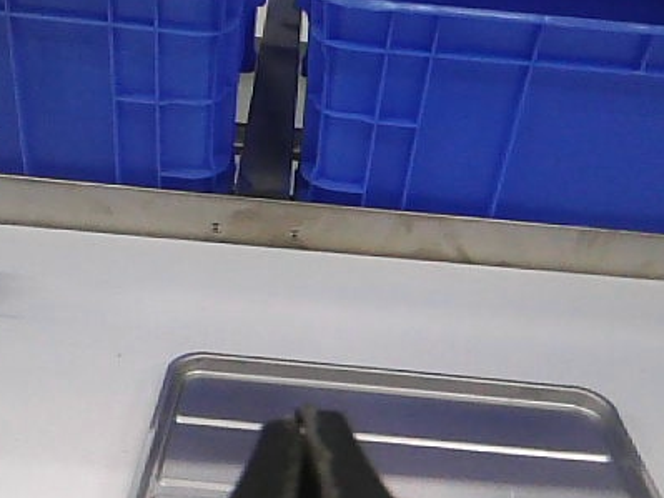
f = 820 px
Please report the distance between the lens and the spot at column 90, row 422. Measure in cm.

39.7

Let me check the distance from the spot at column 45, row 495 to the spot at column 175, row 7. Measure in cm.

29.8

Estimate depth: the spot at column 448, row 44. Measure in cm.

51.9

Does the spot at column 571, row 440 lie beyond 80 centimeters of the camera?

Nope.

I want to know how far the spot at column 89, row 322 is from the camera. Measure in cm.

47.6

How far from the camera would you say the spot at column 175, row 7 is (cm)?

50.3

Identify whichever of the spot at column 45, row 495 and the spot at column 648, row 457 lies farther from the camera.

spot at column 648, row 457

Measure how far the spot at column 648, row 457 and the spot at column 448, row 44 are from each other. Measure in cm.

26.6

